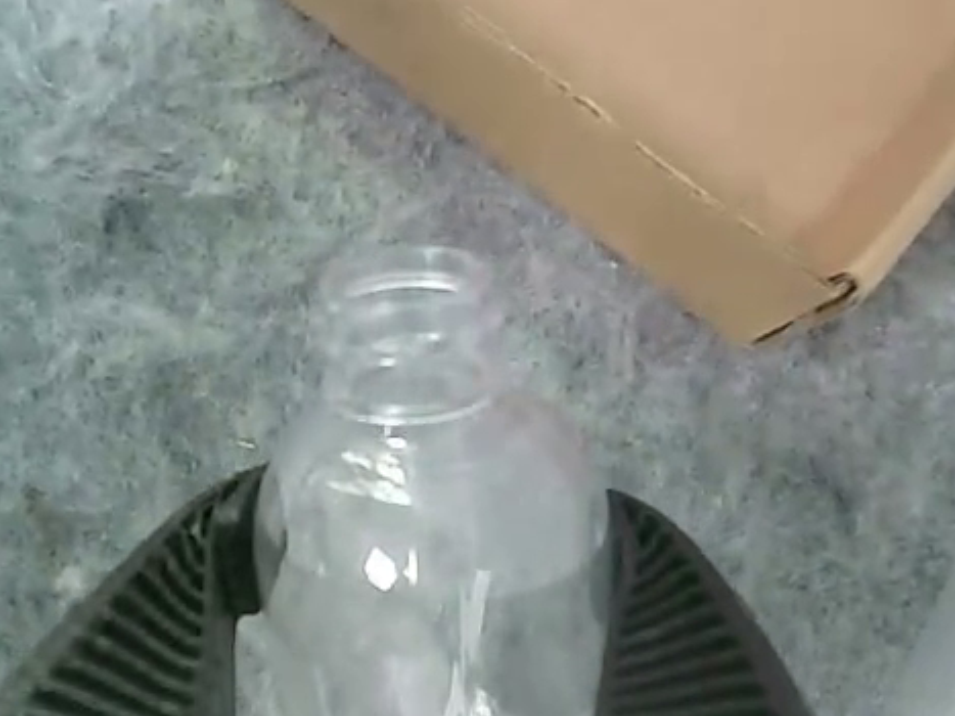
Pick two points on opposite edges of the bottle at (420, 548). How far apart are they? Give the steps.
Actual size ~ 4.5 cm
Opposite edges: (258, 548), (606, 548)
Size in the image = 606 - 258 = 348 px
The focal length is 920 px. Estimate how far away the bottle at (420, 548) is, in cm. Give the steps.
Depth = focal length * actual size / size in the image = 920 * 4.5 / 348 = 11.9 cm
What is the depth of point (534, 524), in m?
0.117
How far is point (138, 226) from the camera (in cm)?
21.1
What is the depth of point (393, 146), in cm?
21.2
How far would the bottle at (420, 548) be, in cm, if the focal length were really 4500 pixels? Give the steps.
Depth = focal length * actual size / size in the image = 4500 * 4.5 / 348 = 58.2 cm
